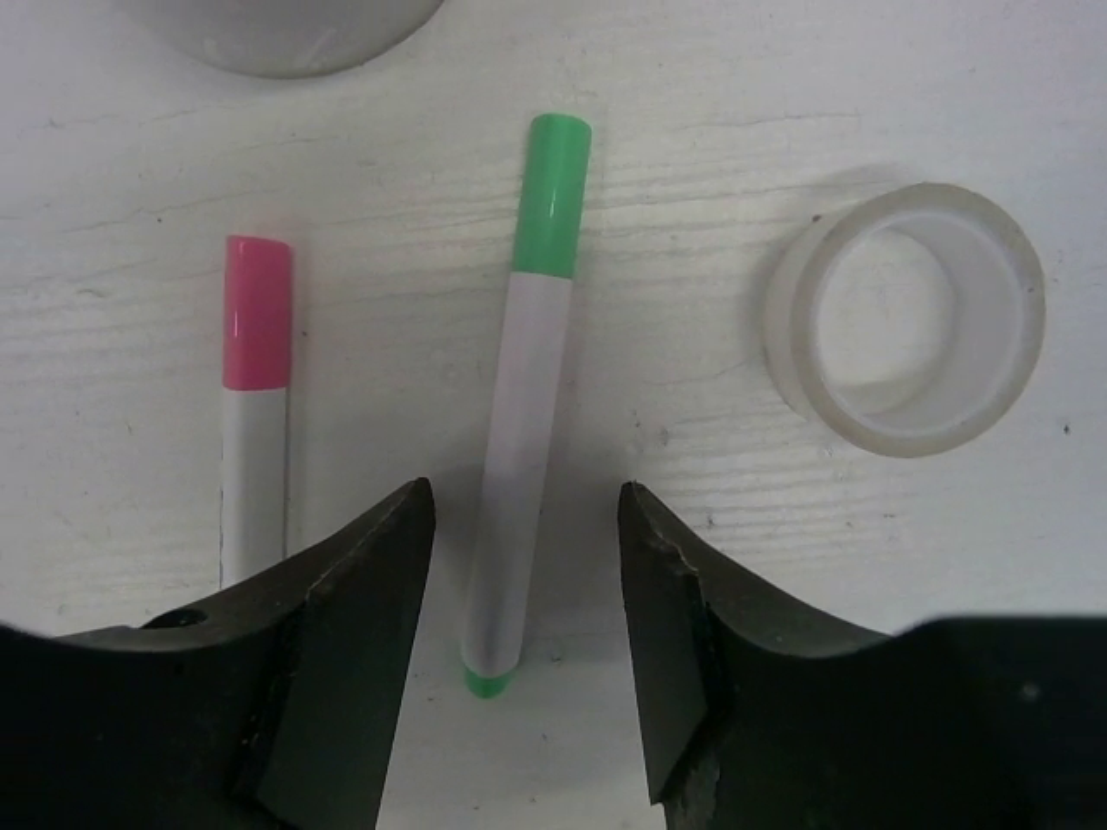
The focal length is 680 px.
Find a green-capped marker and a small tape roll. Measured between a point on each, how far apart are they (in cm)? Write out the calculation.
Green-capped marker: at (550, 203), depth: about 13.2 cm
Small tape roll: at (986, 255), depth: about 12.9 cm
Gap across the image: about 8.5 cm
Depth gap = 13.2 - 12.9 = 0.3 cm
Distance = sqrt(gap across the image^2 + depth gap^2) = sqrt(8.5^2 + 0.3^2) = 8.5 cm
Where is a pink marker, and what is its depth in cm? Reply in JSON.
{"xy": [260, 263], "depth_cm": 13.3}
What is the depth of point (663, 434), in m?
0.149
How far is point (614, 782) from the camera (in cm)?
16.4
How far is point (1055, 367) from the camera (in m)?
0.148
